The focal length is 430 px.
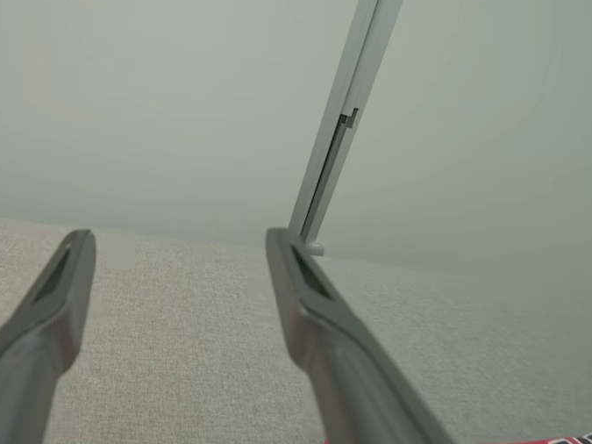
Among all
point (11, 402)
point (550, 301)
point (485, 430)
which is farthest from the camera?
point (550, 301)

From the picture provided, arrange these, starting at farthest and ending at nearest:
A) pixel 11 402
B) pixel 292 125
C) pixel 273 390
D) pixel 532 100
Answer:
pixel 532 100 → pixel 292 125 → pixel 273 390 → pixel 11 402

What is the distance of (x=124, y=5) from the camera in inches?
22.67

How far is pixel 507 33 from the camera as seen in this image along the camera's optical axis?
779mm

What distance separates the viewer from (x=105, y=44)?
589 mm

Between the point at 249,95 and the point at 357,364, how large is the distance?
667 millimetres

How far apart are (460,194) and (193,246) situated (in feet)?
1.982

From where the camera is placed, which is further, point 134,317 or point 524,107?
point 524,107

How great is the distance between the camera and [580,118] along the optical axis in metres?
0.888

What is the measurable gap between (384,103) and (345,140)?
0.285 feet

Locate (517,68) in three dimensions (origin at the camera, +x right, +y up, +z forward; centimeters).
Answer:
(36.7, 26.0, 81.3)

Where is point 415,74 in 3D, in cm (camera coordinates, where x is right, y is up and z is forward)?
(19.3, 24.7, 77.1)

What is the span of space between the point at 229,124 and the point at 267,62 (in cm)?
11.3

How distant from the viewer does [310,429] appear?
0.292 meters

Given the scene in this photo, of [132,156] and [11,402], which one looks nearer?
[11,402]

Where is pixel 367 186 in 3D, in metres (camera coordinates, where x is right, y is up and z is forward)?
(0.126, 0.066, 0.849)

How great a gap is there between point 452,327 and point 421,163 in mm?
446

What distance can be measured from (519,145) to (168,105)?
0.642 metres

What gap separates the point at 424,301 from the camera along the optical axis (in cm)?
50.7

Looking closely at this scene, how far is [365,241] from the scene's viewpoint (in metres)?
0.906

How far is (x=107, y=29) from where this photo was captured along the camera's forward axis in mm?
582

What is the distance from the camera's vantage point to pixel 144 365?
0.289m
